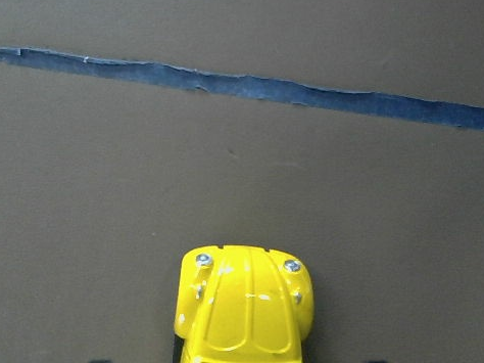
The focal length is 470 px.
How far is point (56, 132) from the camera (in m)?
0.188
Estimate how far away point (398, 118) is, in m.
0.198
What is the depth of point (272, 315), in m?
0.152
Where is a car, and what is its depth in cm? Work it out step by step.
Pixel: (245, 304)
Edge pixels: (177, 304), (312, 304)
Apparent span = 312 − 177 = 135 px
Real span ≈ 4.6 cm
Distance = focal length × real span / apparent span = 470 × 4.6 / 135 = 16.0 cm
